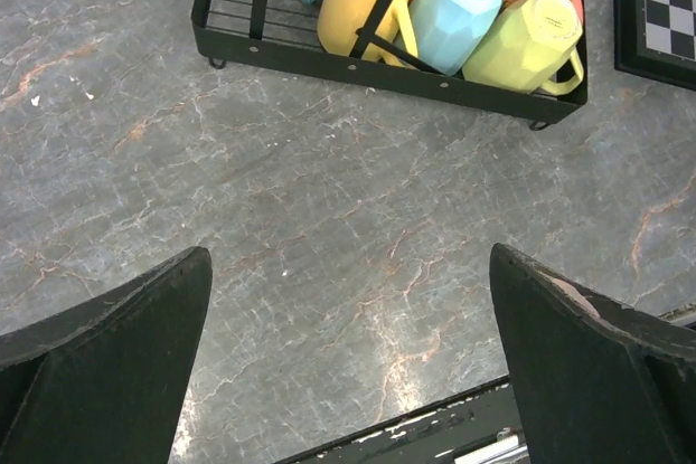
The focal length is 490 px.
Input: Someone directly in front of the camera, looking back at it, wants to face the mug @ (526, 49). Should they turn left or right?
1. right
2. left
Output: 2
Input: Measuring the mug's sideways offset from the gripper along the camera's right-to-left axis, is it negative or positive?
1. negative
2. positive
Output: 1
